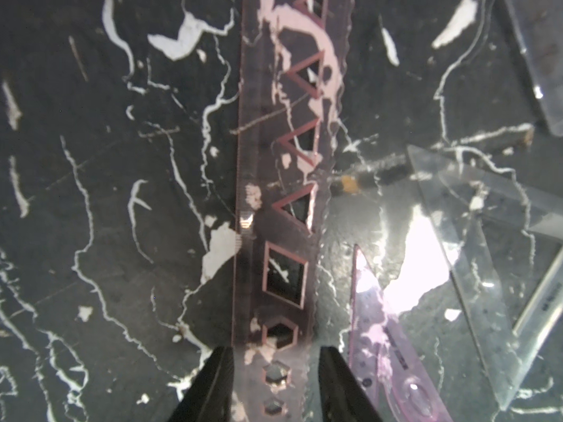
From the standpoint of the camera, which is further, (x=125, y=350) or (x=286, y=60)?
(x=125, y=350)

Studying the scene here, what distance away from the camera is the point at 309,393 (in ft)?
0.365

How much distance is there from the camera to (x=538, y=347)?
0.112 meters

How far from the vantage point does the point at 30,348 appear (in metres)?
0.098

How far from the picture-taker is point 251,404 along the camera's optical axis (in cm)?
11.1

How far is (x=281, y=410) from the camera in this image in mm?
113

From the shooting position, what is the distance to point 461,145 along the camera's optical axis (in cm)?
8.8

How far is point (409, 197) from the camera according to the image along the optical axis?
0.300 feet

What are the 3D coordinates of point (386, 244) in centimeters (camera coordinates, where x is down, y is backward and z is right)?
(1.1, -9.6, 3.8)

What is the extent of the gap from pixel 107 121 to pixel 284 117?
0.176 ft

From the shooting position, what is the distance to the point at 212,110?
0.264 feet

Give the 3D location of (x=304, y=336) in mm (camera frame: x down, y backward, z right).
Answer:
(46, -104, 9)

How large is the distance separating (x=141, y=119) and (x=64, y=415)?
0.386 ft

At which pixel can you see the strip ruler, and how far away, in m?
(252, 144), 0.084 m

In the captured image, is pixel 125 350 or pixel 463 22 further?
pixel 125 350

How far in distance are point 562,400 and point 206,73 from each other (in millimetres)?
195

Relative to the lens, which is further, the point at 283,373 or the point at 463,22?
the point at 283,373

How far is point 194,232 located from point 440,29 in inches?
3.77
